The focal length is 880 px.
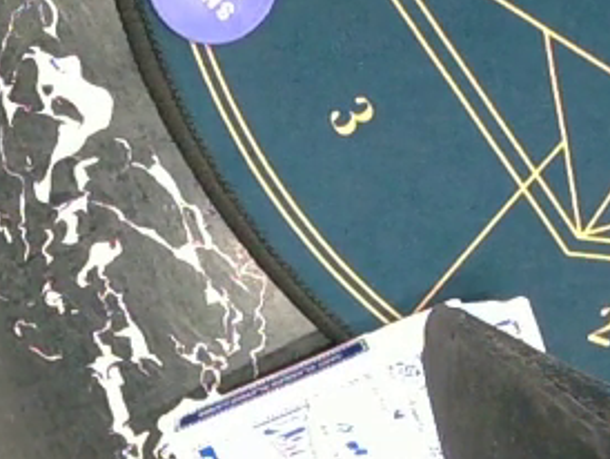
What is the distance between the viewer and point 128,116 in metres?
0.329

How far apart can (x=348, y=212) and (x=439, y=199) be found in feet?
0.121

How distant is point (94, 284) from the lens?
34.2cm

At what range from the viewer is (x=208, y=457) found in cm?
34.8

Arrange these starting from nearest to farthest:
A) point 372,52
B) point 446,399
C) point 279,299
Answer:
point 446,399
point 372,52
point 279,299

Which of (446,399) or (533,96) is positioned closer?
(446,399)

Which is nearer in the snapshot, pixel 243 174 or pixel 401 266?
pixel 243 174

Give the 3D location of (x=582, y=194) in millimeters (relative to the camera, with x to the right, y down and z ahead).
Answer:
(110, -14, 368)

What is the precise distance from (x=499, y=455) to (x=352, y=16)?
0.238m

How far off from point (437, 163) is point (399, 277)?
4.8 centimetres

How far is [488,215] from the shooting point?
1.190 feet

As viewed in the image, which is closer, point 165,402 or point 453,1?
point 453,1

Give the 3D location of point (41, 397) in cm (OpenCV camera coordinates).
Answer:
(-10.9, 6.9, 35.0)

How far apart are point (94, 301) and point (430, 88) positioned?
156 millimetres

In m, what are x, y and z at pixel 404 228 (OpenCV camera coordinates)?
(0.038, -0.001, 0.357)

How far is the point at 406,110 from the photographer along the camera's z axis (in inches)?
13.59

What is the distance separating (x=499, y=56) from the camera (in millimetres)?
347

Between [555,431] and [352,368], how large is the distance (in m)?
0.243

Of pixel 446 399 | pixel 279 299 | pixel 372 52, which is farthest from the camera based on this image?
pixel 279 299

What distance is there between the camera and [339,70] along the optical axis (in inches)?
13.24

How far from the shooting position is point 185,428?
1.135 ft

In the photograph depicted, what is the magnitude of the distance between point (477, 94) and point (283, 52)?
0.255 ft

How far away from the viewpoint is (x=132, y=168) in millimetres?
334
